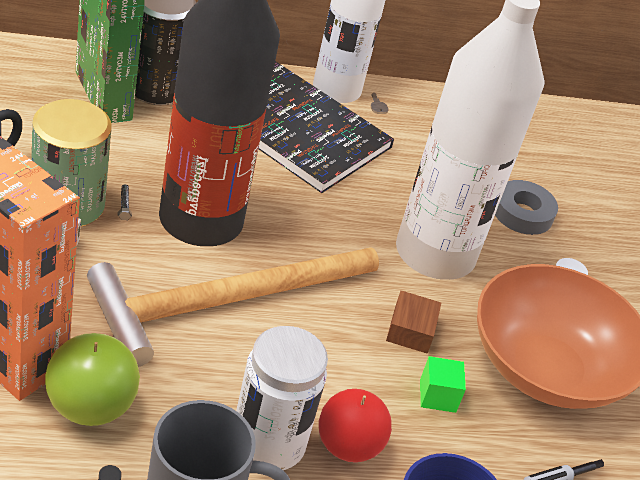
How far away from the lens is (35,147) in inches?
45.12

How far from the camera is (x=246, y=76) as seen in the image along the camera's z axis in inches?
42.49

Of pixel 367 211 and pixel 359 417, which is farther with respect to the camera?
pixel 367 211

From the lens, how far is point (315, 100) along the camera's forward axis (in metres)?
1.408

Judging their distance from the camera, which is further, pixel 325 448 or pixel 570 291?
pixel 570 291

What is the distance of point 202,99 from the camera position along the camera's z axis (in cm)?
109.6

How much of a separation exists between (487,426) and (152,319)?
325mm

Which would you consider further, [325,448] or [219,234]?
[219,234]

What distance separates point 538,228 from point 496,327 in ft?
0.582

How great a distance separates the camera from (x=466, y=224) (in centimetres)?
119.5

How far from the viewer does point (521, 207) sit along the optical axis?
1326 millimetres

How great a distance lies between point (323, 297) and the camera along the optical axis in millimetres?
1196

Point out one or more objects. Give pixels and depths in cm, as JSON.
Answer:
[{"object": "jar", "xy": [283, 393], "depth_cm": 96.0}, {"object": "bolt", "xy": [124, 209], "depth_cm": 121.6}]

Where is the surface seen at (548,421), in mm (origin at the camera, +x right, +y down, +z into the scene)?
(214, 170, 1132)

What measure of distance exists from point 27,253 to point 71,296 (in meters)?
0.094

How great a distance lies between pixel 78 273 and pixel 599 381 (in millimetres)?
514

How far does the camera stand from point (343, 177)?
4.382 feet

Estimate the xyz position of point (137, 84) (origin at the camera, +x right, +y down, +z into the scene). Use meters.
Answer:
(-0.205, -0.174, 1.354)
